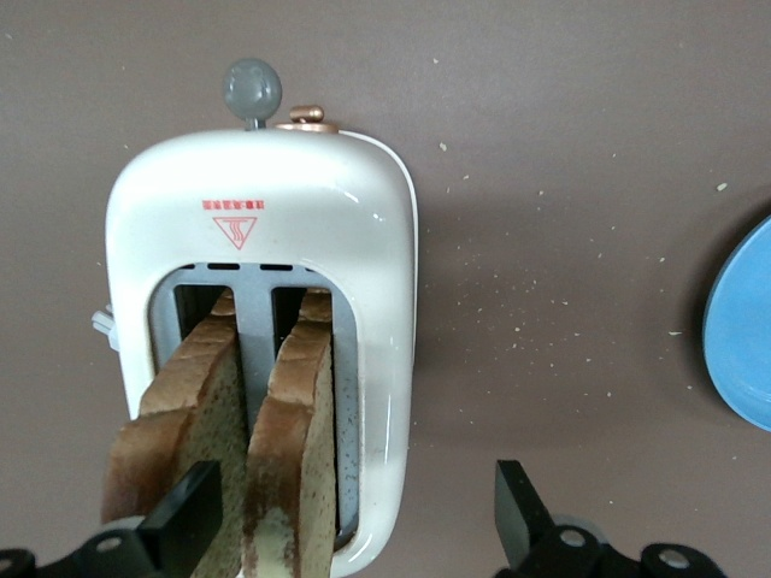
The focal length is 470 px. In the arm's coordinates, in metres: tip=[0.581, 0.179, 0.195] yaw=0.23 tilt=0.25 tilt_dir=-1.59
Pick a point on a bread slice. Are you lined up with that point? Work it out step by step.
Bread slice: pixel (290, 502)
Going straight down, the gripper lands at: (370, 408)
Offset right in the image: about -0.017 m
Offset up in the image: about 0.009 m (measured parallel to the ground, though from here the point appears below the landing spot)
Image right, in the arm's axes = (cos(yaw), sin(yaw)) = (cos(0.23), sin(0.23)) = (0.974, 0.228)
Image up, in the arm's axes = (-sin(yaw), cos(yaw)) = (-0.228, 0.974)
Move = offset right * image right + offset up * image up = -0.017 * (0.974, 0.228) + 0.009 * (-0.228, 0.974) = (-0.019, 0.005) m
Goal = tip + move = (0.581, 0.179) + (-0.019, 0.005) = (0.562, 0.184) m
Distance to move = sqrt((-0.019)^2 + 0.005^2) = 0.01965 m
Lined up (within 0.02 m)? 0.01965 < 0.02, so yes
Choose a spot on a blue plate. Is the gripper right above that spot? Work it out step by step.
Blue plate: pixel (737, 319)
Going straight down, the gripper lands at: (370, 408)
Offset right in the image: about 0.256 m
Offset up in the image: about -0.021 m (measured parallel to the ground, though from here the point appears above the landing spot)
Image right, in the arm's axes = (cos(yaw), sin(yaw)) = (cos(0.23), sin(0.23)) = (0.974, 0.228)
Image up, in the arm's axes = (-sin(yaw), cos(yaw)) = (-0.228, 0.974)
Move = offset right * image right + offset up * image up = 0.256 * (0.974, 0.228) + (-0.021) * (-0.228, 0.974) = (0.254, 0.038) m
Goal = tip + move = (0.581, 0.179) + (0.254, 0.038) = (0.835, 0.217) m
Distance to move = sqrt(0.254^2 + 0.038^2) = 0.257 m
Lined up (within 0.02 m)? 0.257 >= 0.02, so no
